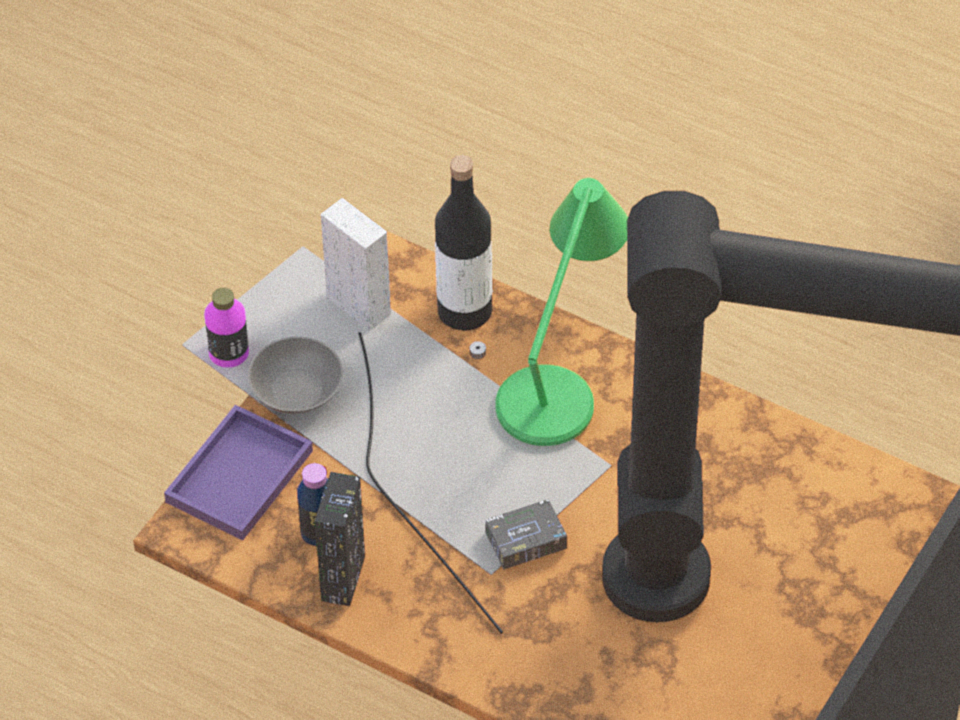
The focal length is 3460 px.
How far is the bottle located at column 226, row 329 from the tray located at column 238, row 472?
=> 0.6 ft
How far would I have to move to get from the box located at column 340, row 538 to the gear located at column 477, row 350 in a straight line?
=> 1.5 ft
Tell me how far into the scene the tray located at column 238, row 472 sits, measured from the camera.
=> 15.1 ft
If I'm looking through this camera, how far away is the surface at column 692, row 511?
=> 14.0 ft
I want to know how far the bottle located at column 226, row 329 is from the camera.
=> 15.2 ft
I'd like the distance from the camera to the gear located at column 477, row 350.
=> 15.4 ft
